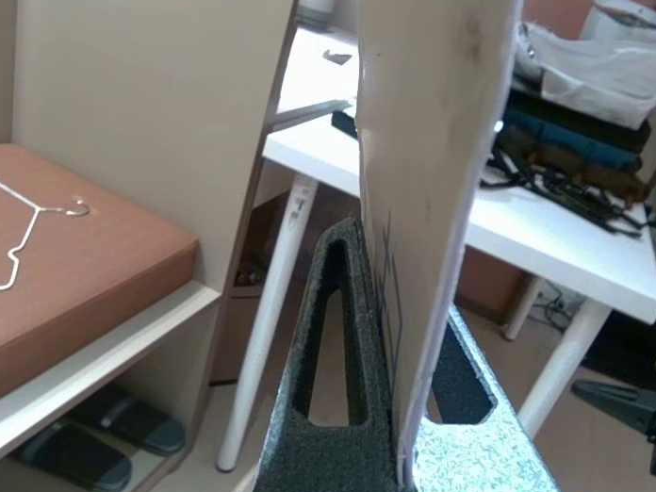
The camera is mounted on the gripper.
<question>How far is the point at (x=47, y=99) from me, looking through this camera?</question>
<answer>Around 1.074 m.</answer>
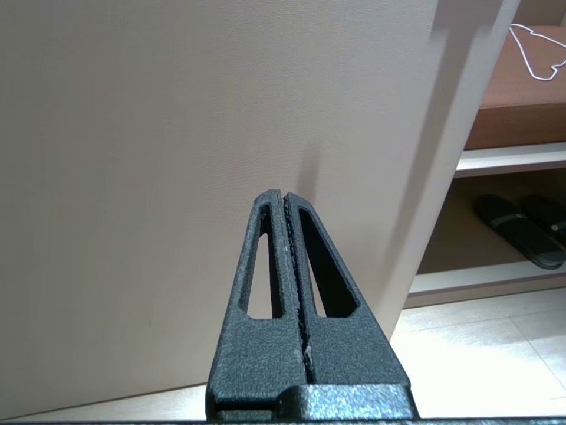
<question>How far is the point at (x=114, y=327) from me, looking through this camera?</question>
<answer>Around 0.628 m.</answer>
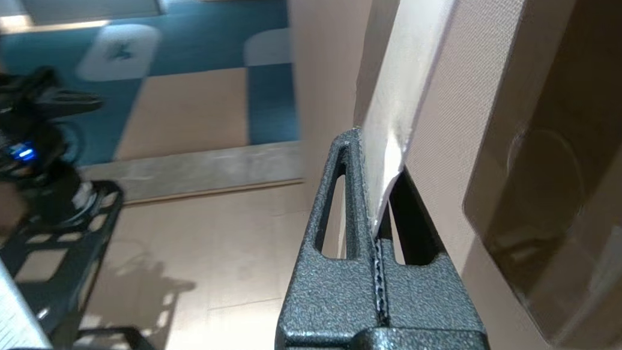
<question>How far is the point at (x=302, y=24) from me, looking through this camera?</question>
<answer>Around 0.746 m.</answer>
